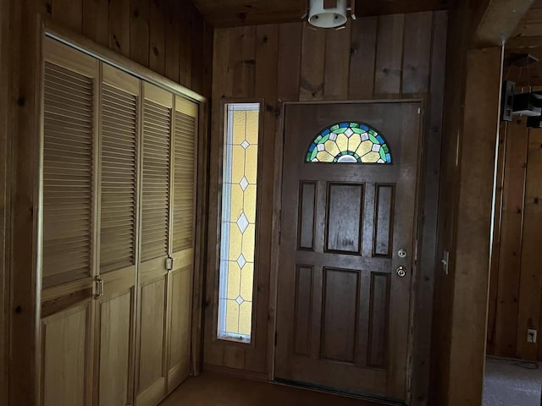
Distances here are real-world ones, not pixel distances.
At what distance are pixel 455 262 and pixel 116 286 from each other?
68.0 inches

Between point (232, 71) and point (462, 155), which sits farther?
point (232, 71)

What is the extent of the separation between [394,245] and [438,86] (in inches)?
42.5

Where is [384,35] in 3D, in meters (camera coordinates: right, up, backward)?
(0.76, 1.12, -2.65)

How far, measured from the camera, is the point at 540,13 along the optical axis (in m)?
2.29

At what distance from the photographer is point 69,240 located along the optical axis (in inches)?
69.7

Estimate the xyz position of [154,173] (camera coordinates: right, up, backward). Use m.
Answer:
(-0.70, 0.18, -2.39)

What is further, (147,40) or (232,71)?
(232,71)

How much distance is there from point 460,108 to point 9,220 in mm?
2074

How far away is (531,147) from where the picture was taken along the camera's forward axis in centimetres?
347

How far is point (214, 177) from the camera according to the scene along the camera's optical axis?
2.99 meters

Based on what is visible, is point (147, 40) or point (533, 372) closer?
point (147, 40)

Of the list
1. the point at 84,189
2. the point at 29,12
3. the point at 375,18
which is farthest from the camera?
the point at 375,18

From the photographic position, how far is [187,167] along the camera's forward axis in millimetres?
2785

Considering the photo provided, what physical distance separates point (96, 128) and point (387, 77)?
1.85 meters

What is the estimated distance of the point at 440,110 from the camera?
2564 mm

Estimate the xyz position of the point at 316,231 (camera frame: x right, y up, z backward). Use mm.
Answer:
(322, -202, -2822)

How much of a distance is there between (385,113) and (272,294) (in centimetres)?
150

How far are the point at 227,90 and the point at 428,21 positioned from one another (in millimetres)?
1442

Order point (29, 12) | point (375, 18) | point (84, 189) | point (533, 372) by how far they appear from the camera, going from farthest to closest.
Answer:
point (533, 372) → point (375, 18) → point (84, 189) → point (29, 12)

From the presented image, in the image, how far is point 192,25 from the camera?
8.92 ft

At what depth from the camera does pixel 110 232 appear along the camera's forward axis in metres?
2.04

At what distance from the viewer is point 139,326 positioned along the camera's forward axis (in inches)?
91.3
